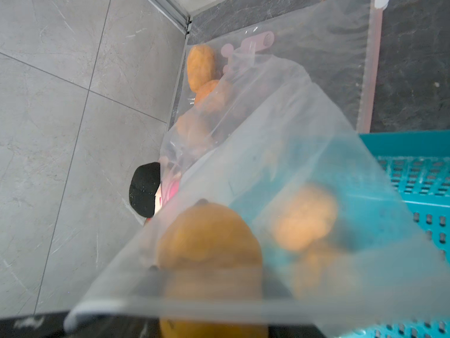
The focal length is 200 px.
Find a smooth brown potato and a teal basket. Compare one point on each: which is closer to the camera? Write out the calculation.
Smooth brown potato: pixel (200, 63), depth ≈ 39.7 cm
Teal basket: pixel (446, 168), depth ≈ 14.9 cm
Compare the depths: 14.9 < 39.7
Closer to the camera: teal basket
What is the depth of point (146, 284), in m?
0.081
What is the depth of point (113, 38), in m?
0.467
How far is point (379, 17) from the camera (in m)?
0.258
